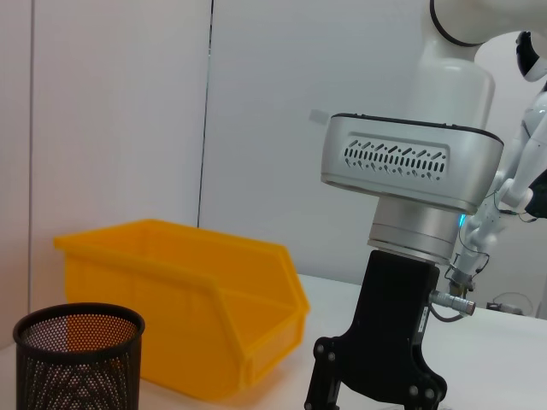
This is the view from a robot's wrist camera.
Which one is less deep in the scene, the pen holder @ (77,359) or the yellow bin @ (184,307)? The pen holder.
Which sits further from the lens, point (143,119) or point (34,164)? Point (143,119).
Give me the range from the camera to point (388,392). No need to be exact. 330 millimetres.
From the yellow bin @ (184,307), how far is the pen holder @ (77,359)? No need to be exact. 138 millimetres.
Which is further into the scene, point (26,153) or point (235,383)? Point (26,153).
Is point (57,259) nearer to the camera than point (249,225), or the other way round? Point (57,259).
